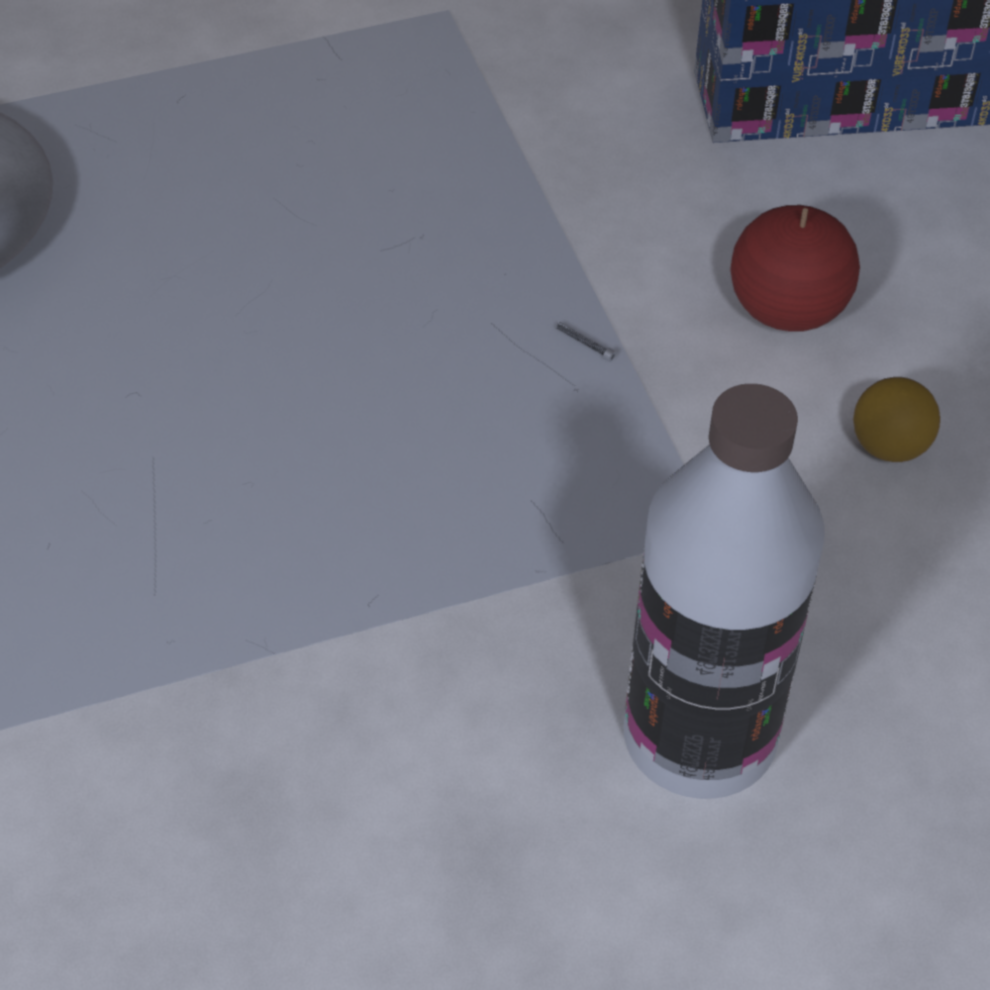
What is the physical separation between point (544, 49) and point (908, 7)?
0.21 meters

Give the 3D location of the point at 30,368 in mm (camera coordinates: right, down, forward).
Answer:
(-224, -61, 1021)

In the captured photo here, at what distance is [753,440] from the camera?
28.81 inches

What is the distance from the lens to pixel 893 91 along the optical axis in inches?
43.82

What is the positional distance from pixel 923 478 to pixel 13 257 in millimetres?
452

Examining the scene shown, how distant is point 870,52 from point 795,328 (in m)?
0.17

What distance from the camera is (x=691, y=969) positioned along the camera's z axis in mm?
833

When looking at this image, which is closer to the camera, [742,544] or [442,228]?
[742,544]

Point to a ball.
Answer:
[896,419]

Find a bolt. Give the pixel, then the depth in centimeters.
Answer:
[587,342], 103.2 centimeters

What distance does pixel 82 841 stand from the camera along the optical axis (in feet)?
2.83

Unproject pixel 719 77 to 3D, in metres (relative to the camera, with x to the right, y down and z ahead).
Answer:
(0.116, -0.216, 1.096)

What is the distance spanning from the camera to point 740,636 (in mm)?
787

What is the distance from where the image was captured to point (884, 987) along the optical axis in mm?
829

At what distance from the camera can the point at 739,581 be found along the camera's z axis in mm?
765

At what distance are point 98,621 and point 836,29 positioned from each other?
1.561 feet

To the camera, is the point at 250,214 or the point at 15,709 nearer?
the point at 15,709

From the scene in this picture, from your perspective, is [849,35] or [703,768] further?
[849,35]

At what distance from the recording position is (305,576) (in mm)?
947
